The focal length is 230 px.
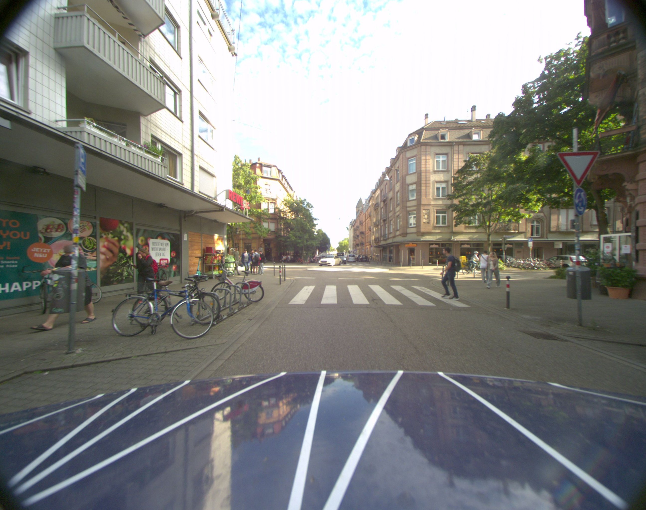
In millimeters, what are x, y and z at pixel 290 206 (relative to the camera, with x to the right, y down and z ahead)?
(-6209, -9574, 42438)

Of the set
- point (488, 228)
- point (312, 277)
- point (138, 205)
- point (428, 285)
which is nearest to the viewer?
point (138, 205)

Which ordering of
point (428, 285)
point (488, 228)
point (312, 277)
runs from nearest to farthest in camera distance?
point (428, 285) → point (312, 277) → point (488, 228)

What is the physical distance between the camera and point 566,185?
14.3 metres

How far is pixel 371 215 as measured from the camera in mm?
56385

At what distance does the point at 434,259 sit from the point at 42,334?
3120 centimetres

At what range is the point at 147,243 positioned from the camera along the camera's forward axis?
8656mm

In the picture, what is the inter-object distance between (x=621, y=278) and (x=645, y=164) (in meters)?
3.36

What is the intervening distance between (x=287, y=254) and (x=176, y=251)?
38.0 meters

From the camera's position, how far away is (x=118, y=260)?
7476 millimetres

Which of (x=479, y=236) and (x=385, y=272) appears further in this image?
(x=479, y=236)

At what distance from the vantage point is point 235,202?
39.0 feet

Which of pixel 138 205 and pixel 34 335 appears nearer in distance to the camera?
pixel 34 335

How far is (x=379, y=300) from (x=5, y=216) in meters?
9.55

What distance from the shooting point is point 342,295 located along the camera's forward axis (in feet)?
28.8

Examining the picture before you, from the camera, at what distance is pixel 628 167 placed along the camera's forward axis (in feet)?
23.0

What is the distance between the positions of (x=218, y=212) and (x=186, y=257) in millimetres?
2648

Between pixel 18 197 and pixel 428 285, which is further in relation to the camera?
pixel 428 285

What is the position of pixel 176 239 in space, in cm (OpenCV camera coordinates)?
(-660, -78, 1011)

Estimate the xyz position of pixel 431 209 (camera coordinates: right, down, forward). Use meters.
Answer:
(13.41, -6.02, 28.37)

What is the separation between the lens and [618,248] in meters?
8.43

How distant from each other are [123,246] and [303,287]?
6.97 m

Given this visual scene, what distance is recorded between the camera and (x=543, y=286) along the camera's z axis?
32.5 feet
